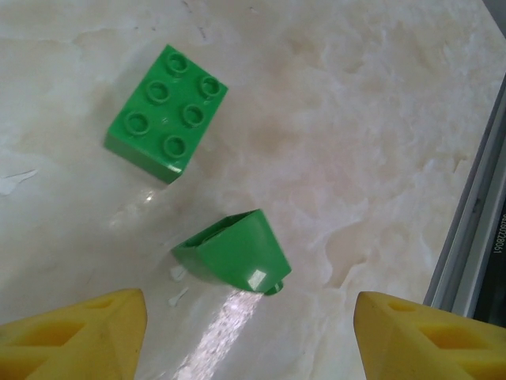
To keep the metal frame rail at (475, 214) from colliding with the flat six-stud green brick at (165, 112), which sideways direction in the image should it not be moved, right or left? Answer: left
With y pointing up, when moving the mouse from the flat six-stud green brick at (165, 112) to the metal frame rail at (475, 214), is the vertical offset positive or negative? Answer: negative
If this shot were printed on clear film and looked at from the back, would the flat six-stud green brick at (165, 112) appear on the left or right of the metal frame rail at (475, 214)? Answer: right
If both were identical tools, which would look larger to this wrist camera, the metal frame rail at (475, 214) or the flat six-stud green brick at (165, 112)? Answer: the flat six-stud green brick
